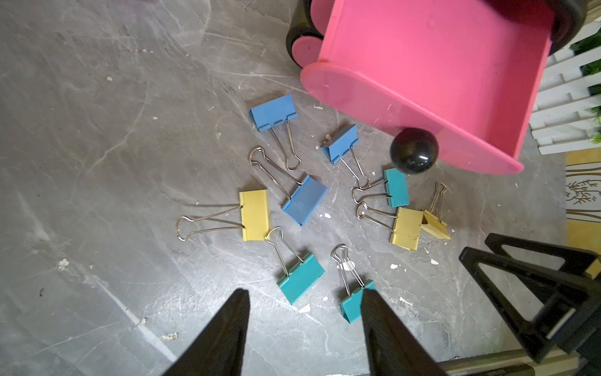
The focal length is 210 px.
Query: Estimate depth: the black knob at pixel column 413, row 149. [m]
Result: 0.135 m.
Query: What's the spatial distance between the teal clip at pixel column 352, row 305 and the black knob at pixel column 413, row 149? [m]
Result: 0.203 m.
Query: Find the distance between the teal clip at pixel column 352, row 305 and the camera. [m]
Result: 0.258 m.
